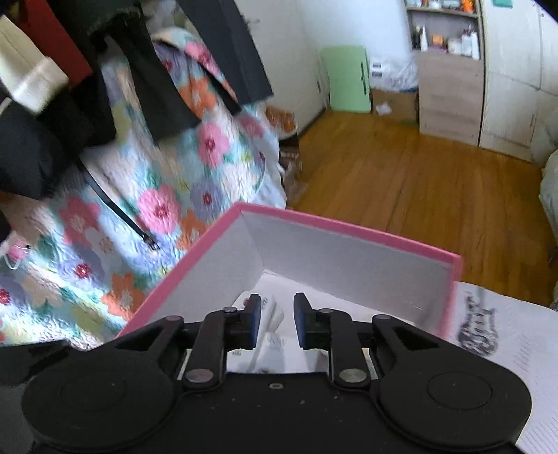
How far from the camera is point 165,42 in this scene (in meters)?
0.62

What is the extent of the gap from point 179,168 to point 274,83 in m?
1.08

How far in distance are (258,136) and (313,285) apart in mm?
902

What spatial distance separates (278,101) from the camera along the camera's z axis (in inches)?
61.46

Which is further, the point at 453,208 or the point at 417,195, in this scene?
the point at 417,195

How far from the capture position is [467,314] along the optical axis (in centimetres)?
20.1

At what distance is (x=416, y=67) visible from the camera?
4.029 ft

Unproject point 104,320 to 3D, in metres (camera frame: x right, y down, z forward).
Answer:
(-0.573, 0.261, 0.710)

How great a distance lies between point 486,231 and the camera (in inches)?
35.72

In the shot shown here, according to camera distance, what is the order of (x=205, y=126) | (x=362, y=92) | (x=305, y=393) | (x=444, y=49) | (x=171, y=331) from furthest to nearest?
(x=362, y=92) → (x=444, y=49) → (x=205, y=126) → (x=171, y=331) → (x=305, y=393)

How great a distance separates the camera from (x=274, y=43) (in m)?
1.36

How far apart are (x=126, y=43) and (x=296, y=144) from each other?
1.16 m

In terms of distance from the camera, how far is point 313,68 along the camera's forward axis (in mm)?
1783

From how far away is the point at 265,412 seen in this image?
4.6cm

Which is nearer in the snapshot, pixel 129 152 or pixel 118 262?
pixel 129 152

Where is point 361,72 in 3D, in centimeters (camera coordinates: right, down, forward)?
(67.6, -133.3, 166.1)

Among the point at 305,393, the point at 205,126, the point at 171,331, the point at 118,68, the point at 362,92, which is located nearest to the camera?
the point at 305,393

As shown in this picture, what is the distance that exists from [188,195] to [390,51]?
68.48 inches

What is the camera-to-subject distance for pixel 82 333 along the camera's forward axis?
24.83 inches

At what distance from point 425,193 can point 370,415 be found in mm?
1375

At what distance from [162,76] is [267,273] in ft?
2.43

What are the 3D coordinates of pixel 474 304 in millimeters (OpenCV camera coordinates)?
(204, 64, 204)
